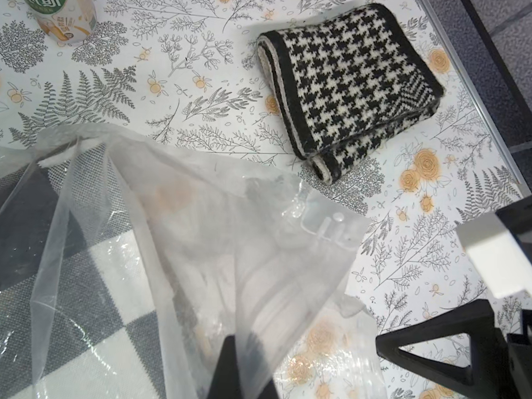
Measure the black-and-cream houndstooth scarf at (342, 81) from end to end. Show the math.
Real span ≈ 17.5 cm
Edge pixels: (305, 26), (383, 142)
Apparent span = √((383 − 305)² + (142 − 26)²) = 140 px
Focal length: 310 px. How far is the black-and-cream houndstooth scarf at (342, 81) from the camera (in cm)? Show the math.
Distance from the camera = focal length × real span / apparent span = 310 × 17.5 / 140 = 38.8 cm
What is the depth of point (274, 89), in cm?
39.0
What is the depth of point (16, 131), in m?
0.34
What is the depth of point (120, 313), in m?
0.29
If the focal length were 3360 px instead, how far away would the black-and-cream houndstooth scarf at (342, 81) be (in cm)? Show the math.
Distance from the camera = focal length × real span / apparent span = 3360 × 17.5 / 140 = 420.0 cm
